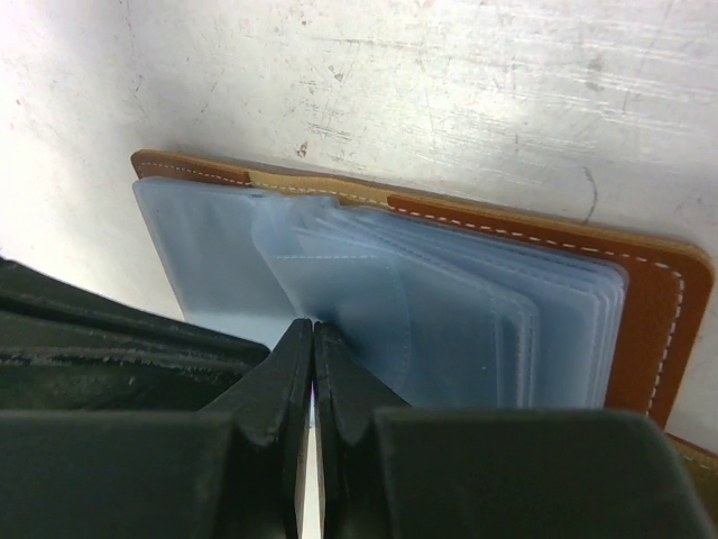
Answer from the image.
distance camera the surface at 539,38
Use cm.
7.7
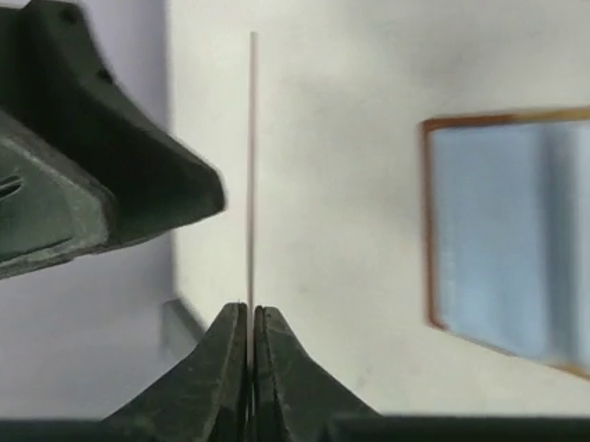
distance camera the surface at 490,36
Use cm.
26.3
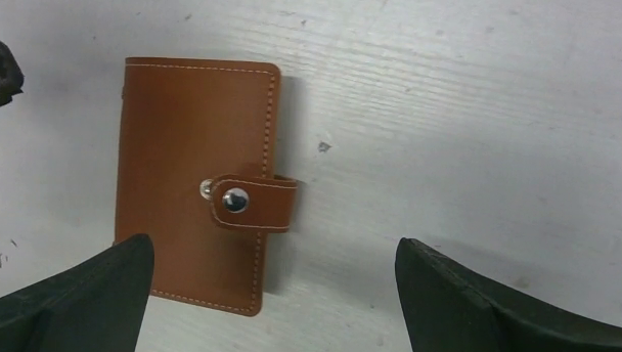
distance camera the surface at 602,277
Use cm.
16.8
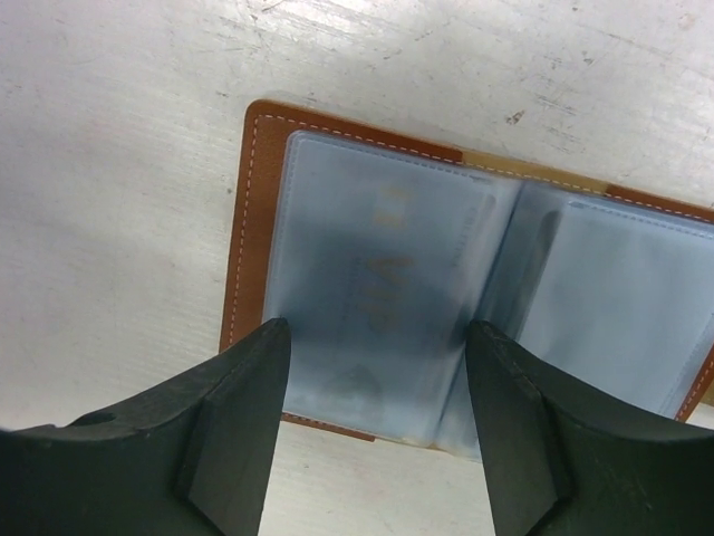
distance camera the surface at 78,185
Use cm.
14.6
